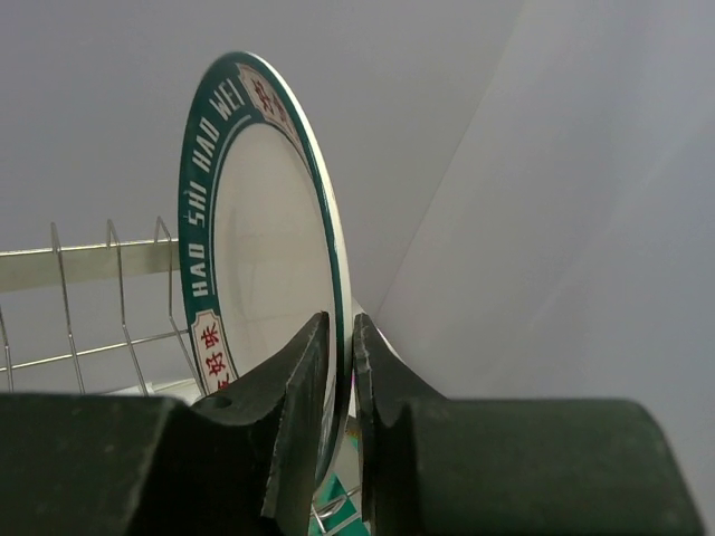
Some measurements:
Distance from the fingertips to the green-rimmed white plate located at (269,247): 8.4 centimetres.
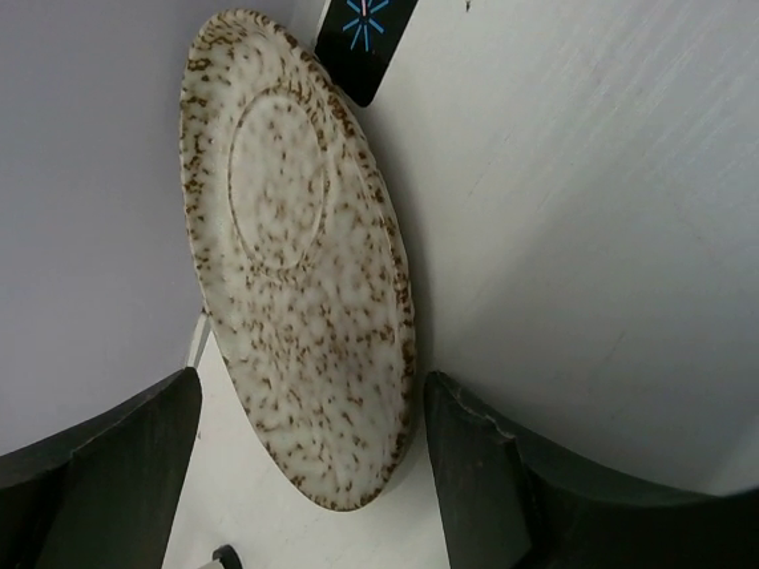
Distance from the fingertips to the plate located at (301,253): 5.2 centimetres.
